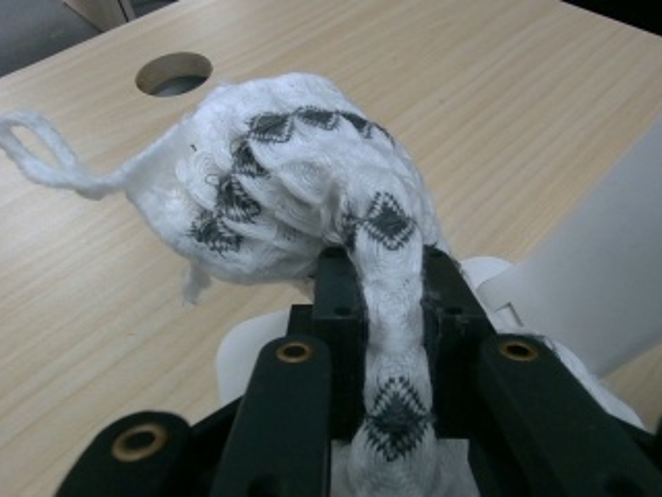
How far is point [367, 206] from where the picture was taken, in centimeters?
Roughly 8.6 cm.

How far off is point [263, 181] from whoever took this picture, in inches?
Somewhere near 3.5 in.

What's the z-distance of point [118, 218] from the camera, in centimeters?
Looks like 22.5 cm.

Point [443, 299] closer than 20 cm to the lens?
Yes.

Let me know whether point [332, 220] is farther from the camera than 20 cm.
No.

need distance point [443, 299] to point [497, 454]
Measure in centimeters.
Just about 2.7 cm.

